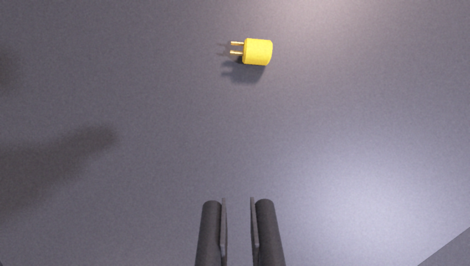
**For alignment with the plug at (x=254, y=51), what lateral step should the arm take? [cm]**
2.4 centimeters right

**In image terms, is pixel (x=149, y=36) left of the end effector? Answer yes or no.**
yes

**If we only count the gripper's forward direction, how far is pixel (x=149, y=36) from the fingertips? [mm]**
267 millimeters

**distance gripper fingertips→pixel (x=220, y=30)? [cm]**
28.1 centimeters

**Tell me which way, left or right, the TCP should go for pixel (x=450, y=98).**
right

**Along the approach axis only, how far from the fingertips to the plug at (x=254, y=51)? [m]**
0.226 meters

